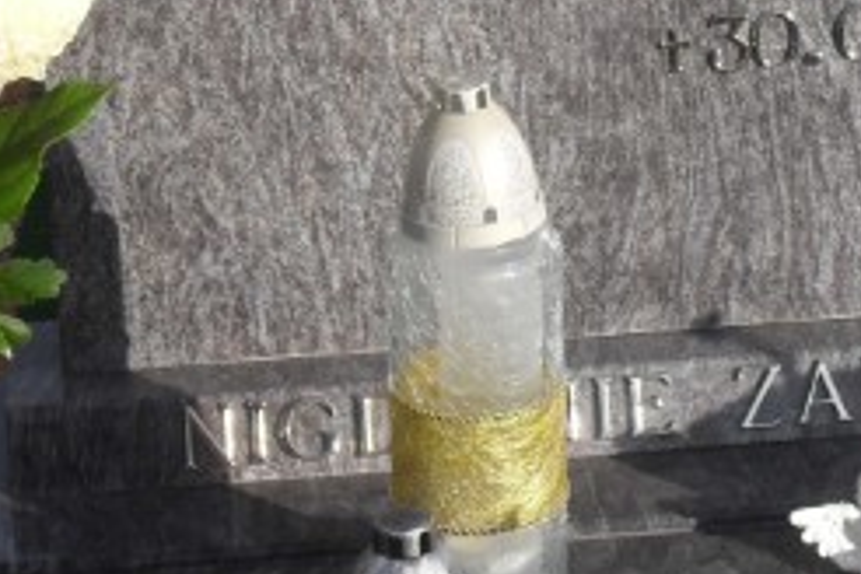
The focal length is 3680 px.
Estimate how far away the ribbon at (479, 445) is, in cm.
204.7
